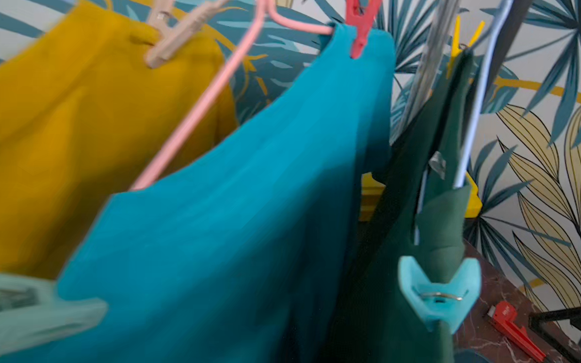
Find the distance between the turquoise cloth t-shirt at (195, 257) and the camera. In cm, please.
Approximately 18.5 cm.
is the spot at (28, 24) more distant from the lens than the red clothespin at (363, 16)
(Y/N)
Y.
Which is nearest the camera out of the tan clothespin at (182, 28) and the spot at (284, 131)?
The spot at (284, 131).
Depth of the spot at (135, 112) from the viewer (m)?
Approximately 0.240 m.
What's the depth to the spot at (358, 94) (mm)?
Approximately 281 mm.
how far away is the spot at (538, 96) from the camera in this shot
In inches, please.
Approximately 22.6 in.
